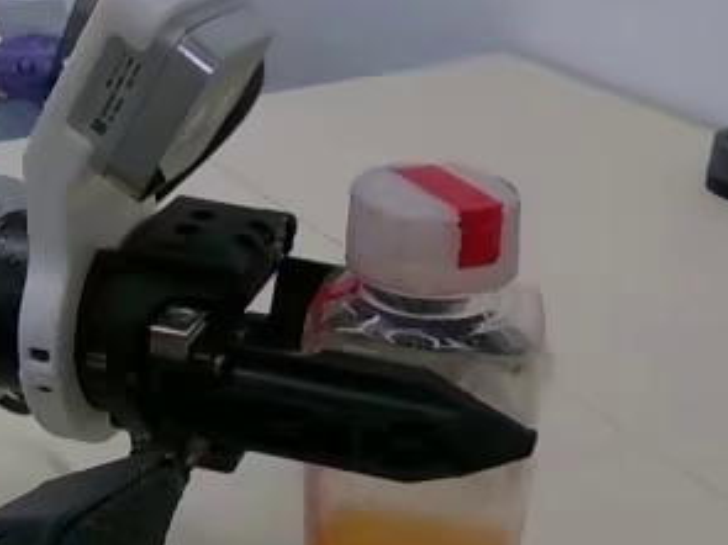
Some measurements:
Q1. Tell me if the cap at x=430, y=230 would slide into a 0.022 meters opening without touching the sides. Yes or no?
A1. No.

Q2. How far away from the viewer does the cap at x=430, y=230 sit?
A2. 0.199 meters.

